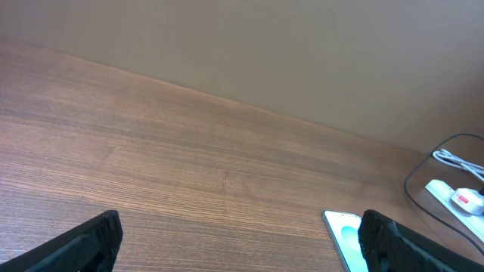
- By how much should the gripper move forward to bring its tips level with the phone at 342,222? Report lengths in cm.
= 20.2
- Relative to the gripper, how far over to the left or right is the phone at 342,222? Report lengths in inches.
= 5.9 right
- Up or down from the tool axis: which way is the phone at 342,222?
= down
